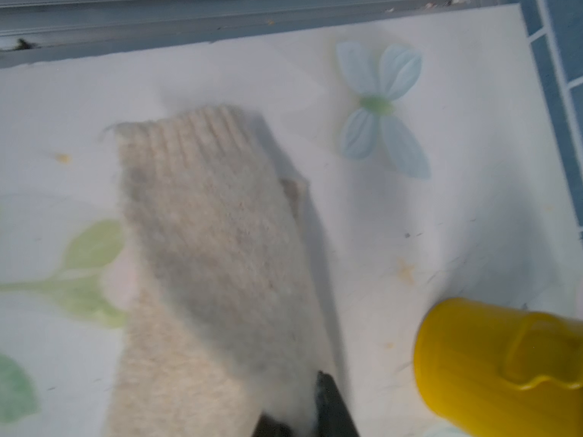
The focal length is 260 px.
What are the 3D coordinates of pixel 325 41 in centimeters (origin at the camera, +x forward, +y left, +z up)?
(20.5, -2.7, 12.9)

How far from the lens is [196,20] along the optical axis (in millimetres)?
180

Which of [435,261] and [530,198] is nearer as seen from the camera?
[435,261]

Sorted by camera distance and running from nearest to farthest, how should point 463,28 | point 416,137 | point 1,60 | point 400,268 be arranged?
point 1,60, point 400,268, point 416,137, point 463,28

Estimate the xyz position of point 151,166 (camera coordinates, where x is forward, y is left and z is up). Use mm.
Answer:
(135, 71, 24)

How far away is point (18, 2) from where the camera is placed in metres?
0.15

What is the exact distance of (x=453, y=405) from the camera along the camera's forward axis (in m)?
0.16

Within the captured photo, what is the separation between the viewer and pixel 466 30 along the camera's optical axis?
10.43 inches

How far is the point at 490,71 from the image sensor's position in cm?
27.1

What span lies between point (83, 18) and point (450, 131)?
286 mm

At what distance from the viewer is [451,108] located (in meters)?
0.24

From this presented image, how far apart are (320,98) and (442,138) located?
12.6 cm

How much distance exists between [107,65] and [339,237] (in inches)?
6.75

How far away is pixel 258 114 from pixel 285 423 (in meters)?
0.16

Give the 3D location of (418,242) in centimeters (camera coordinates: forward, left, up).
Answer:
(21.3, -10.9, -2.0)

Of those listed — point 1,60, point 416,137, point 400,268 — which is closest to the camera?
point 1,60

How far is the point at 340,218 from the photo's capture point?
0.627 ft

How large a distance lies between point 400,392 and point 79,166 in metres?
0.26

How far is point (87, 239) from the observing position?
140mm

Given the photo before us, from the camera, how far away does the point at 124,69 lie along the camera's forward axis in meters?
0.16

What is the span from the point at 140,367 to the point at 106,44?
0.561 ft

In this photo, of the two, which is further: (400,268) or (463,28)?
(463,28)

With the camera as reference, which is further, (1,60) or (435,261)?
(435,261)
